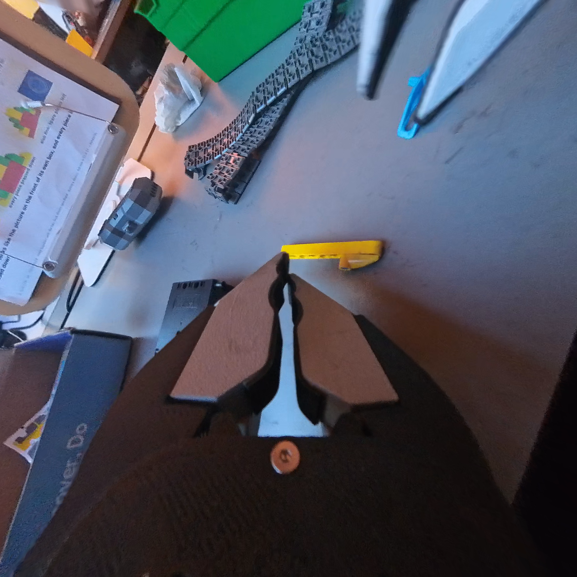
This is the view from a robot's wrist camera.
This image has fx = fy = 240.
How far from the camera would you say the spot at (317, 215) is (centimetres)?
=> 17.6 cm
I'm trying to figure out if the spot at (358, 396) or the spot at (407, 310) is closer to the camera. Which?
=> the spot at (358, 396)
Measure how far the spot at (407, 310) and the spot at (317, 215) are from each other. (in centimetres)
=> 9.2 cm
Which of the spot at (339, 238) and the spot at (319, 365) is at the front, depth-wise?
=> the spot at (319, 365)
